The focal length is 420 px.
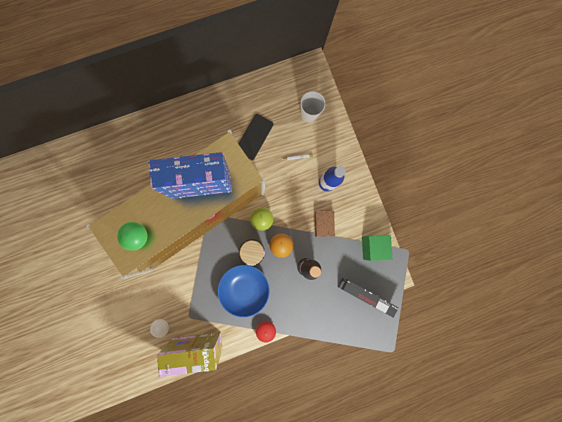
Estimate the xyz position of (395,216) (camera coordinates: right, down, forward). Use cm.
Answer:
(62.7, 2.9, 230.9)

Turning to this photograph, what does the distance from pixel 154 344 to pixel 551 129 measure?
93.77 inches

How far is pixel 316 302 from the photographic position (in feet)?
4.543

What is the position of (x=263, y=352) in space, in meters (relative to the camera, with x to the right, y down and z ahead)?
(-0.095, 0.743, 2.218)

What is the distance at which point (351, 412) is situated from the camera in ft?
7.280

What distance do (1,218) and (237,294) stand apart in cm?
79.6

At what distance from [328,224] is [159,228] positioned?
1.817 feet

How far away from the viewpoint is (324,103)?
1.326 metres

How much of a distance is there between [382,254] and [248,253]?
41.8 cm

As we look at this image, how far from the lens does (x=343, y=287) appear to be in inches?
51.49

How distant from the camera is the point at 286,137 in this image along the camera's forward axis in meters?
1.423

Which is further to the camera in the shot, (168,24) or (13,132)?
(168,24)

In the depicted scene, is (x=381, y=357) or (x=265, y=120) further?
(x=381, y=357)

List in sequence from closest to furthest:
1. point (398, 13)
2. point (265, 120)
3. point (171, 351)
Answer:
point (171, 351) → point (265, 120) → point (398, 13)

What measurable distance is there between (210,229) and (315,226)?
13.64 inches

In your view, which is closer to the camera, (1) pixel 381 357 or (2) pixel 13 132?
(2) pixel 13 132

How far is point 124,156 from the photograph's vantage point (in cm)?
139.0

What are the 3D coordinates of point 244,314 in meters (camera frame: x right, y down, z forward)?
(-0.117, 0.329, 1.334)

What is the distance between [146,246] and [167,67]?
0.510m

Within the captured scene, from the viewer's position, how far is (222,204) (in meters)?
1.087

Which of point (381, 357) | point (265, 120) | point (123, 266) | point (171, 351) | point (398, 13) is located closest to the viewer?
point (123, 266)

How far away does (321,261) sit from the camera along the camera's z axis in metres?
1.395

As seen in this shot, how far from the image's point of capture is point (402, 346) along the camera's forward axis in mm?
2259
